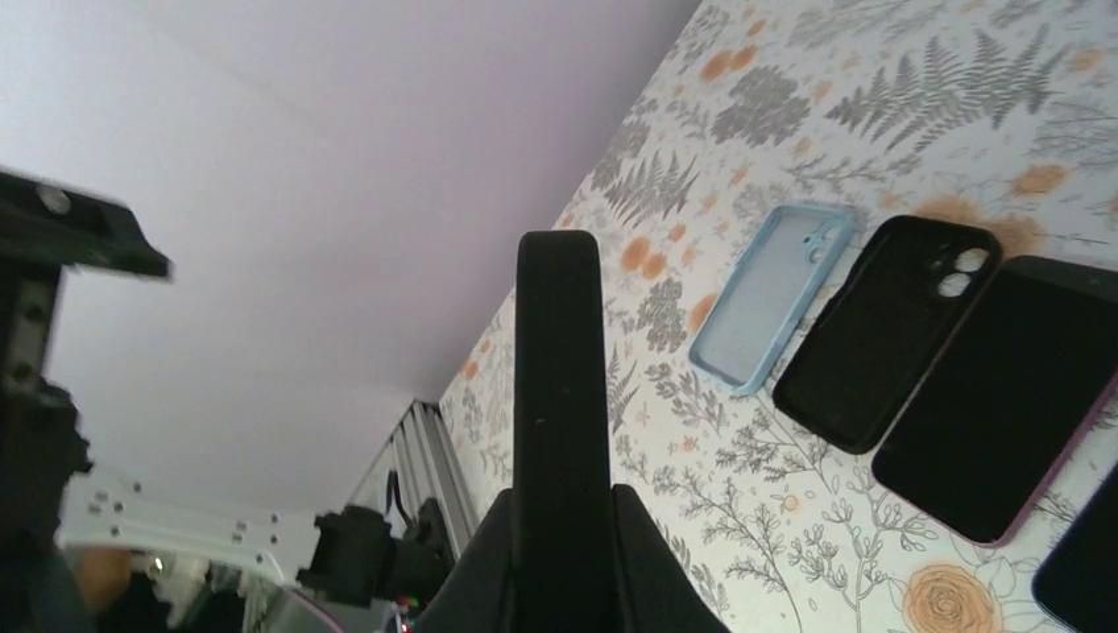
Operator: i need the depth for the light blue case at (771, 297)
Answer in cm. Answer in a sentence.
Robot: Looking through the camera, the light blue case at (771, 297) is about 43.0 centimetres away.
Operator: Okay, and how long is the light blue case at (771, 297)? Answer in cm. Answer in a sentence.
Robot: The span of the light blue case at (771, 297) along its longest direction is 15.3 centimetres.
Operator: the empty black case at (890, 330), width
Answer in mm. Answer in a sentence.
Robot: The width of the empty black case at (890, 330) is 77 millimetres.
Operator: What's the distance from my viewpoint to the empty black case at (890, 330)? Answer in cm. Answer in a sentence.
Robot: The z-distance from the camera to the empty black case at (890, 330) is 34.6 centimetres.
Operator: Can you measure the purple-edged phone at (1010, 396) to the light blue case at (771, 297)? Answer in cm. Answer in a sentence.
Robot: Going straight from the purple-edged phone at (1010, 396) to the light blue case at (771, 297) covers 17.2 centimetres.
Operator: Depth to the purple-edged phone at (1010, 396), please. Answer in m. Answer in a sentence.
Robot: Along the camera's viewing axis, the purple-edged phone at (1010, 396) is 0.281 metres out.
